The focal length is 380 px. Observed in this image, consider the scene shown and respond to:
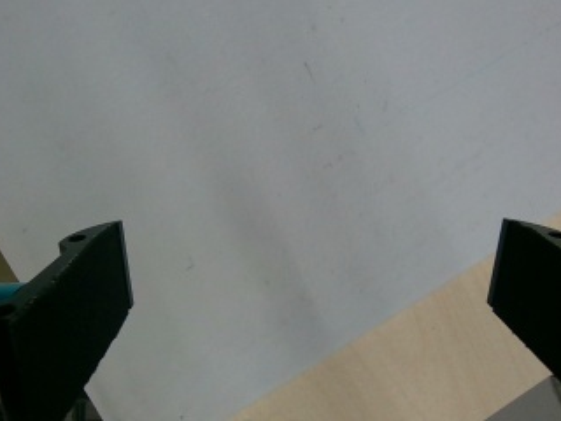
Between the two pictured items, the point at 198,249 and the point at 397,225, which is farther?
the point at 397,225

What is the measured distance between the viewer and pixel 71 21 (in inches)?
9.68

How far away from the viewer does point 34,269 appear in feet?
0.791

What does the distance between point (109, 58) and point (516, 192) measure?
30.7 cm

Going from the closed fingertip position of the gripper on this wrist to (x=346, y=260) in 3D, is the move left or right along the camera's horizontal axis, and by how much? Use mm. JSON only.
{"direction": "right", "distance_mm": 41}

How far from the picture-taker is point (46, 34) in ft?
0.799

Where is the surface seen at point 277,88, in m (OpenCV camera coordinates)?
(-0.002, -0.085, 0.265)

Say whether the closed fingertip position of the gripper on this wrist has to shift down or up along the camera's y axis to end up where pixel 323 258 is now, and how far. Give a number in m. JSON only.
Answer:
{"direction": "down", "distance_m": 0.027}

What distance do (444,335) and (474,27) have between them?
235mm

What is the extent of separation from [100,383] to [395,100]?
28.1 centimetres

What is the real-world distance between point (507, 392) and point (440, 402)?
0.187 ft

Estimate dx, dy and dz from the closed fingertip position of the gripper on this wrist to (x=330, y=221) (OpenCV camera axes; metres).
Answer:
(0.030, 0.002, 0.157)

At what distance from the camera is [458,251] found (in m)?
0.284

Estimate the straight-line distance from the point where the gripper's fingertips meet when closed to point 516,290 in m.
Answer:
0.056

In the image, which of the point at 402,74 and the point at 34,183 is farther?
the point at 402,74

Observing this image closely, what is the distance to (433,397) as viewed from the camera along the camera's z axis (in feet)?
0.976

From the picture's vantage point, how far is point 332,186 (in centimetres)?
27.0

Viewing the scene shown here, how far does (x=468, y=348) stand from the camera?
0.992ft

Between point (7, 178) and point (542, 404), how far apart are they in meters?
0.438

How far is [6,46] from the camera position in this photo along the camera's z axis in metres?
0.240

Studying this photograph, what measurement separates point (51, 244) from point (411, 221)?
0.809 feet

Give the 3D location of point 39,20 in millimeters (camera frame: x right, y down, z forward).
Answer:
(-158, -125, 243)

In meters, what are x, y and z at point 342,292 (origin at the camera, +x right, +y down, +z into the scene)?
(0.044, 0.057, 0.271)

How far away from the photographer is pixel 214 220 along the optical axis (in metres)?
0.258

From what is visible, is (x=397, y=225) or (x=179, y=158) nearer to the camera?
(x=179, y=158)
